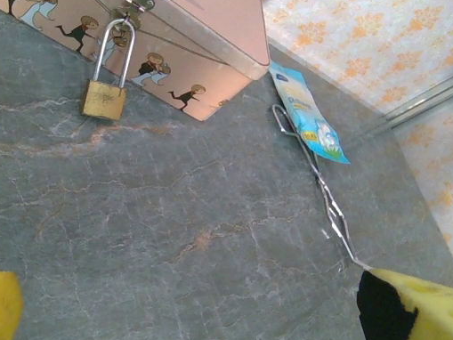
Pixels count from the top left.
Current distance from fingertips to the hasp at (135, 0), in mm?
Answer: Close to 210 millimeters.
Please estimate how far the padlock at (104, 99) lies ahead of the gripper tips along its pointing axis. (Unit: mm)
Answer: 180 millimeters more.
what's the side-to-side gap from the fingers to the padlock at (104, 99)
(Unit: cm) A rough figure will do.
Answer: Best guess: 6 centimeters to the left.
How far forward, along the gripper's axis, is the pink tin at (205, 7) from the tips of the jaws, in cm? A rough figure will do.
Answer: 23 centimeters or so.
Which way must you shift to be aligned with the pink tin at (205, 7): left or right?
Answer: The pink tin at (205, 7)? right.
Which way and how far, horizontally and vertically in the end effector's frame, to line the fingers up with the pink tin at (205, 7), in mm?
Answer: It's 13 millimeters to the right and 60 millimeters up in the gripper's frame.
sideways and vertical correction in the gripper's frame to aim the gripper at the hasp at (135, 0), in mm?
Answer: To line the gripper up with the hasp at (135, 0) in its own frame, it should move 37 millimeters to the left and 66 millimeters up.
